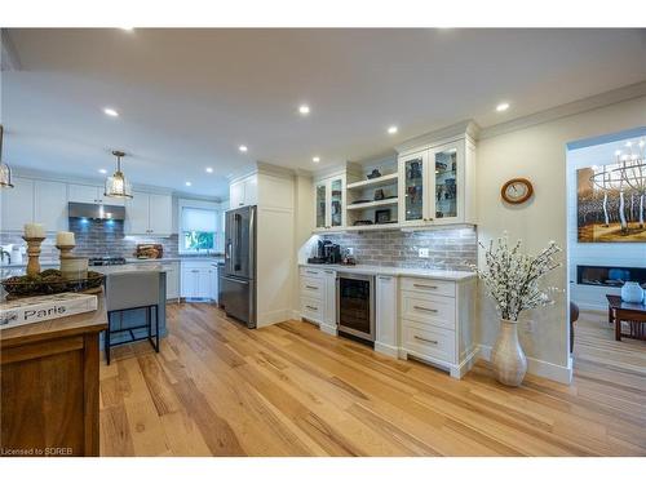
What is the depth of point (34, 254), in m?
1.376
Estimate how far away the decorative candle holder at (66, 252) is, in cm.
154.7
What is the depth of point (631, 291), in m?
3.273
